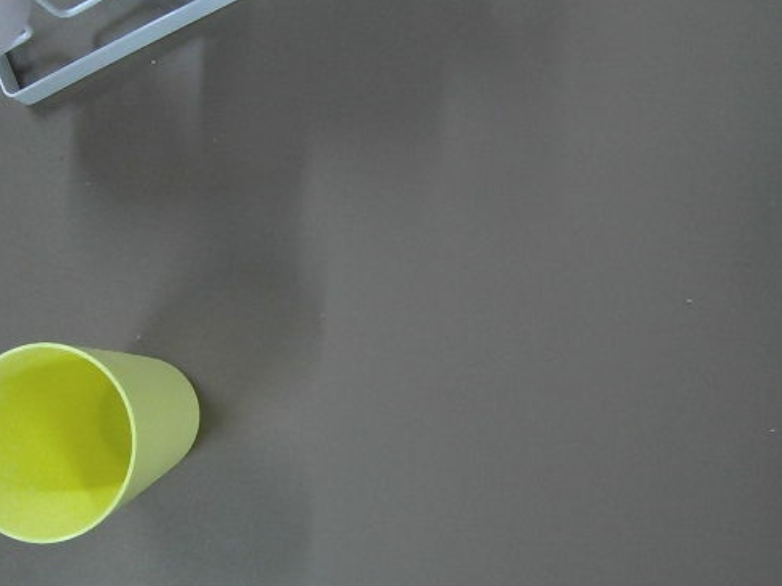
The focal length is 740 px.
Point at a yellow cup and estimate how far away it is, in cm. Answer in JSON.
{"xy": [62, 443], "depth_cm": 33.9}
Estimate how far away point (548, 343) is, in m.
0.348
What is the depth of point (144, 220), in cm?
36.9
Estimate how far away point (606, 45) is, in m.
0.351
